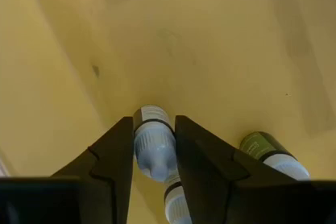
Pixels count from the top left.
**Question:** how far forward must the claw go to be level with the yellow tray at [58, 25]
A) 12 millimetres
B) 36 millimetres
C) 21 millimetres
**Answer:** B

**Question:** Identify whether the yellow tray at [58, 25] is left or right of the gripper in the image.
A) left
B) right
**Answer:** A

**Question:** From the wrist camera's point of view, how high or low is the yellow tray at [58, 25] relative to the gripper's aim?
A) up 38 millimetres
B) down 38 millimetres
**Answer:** A

